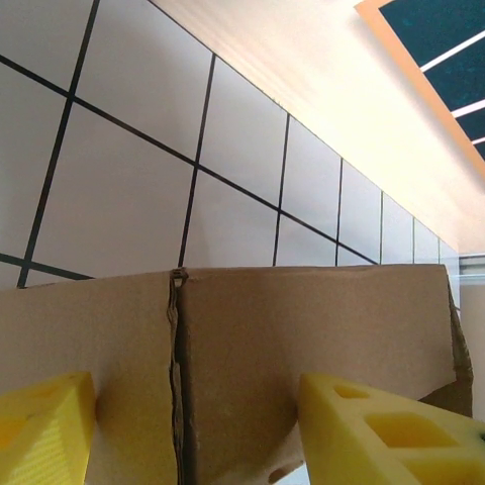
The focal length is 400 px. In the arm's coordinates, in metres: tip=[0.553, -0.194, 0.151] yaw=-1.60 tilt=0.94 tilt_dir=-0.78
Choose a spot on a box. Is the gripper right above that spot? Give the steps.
Box: at (195, 356)
Where the gripper would land: (194, 390)
Error right in the picture ≈ -0.012 m
Error up in the picture ≈ 0.010 m
Picture right, in the arm's axes = (cos(yaw), sin(yaw)) = (cos(-1.60), sin(-1.60)) = (-0.029, -1.000)
Picture up, in the arm's axes = (-sin(yaw), cos(yaw)) = (1.000, -0.029)
Move = error right * picture right + error up * picture up = -0.012 * (-0.029, -1.000) + 0.010 * (1.000, -0.029) = (0.010, 0.012) m
Target = tip + move = (0.553, -0.194) + (0.010, 0.012) = (0.563, -0.182) m
Length of the move = sqrt(0.010^2 + 0.012^2) = 0.016 m
Lined up (within 0.02 m)? 0.016 < 0.02, so yes
